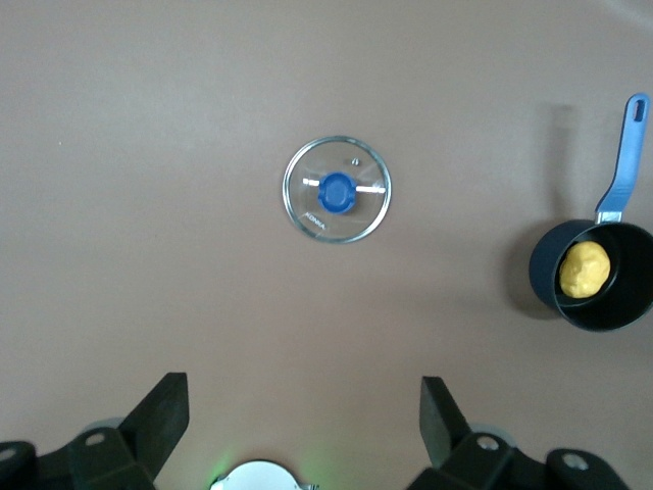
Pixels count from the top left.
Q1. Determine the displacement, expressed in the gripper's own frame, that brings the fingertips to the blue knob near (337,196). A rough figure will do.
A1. Right by 0.02 meters, up by 0.10 meters, forward by 0.44 meters.

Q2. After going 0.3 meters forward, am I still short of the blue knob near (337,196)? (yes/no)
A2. Yes.

